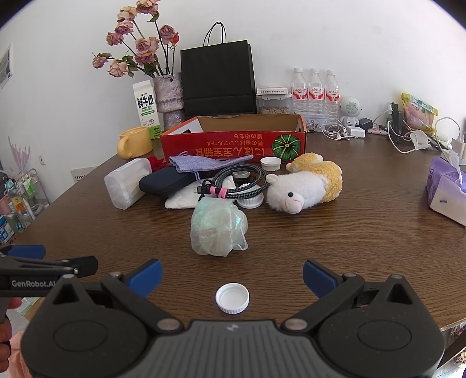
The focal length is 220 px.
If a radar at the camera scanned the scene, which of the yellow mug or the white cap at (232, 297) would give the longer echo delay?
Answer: the yellow mug
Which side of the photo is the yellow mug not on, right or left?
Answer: right
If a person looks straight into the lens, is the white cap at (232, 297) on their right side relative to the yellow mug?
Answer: no
